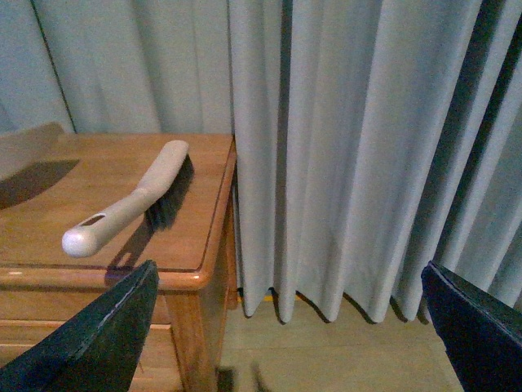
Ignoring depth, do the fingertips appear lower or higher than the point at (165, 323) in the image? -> Higher.
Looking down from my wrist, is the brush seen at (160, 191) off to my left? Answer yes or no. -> Yes.
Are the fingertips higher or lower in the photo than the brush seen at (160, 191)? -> Lower.
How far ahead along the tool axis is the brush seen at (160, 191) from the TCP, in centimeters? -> 26 cm.
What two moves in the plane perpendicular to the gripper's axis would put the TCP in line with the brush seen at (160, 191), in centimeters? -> Left by 13 cm, down by 12 cm.
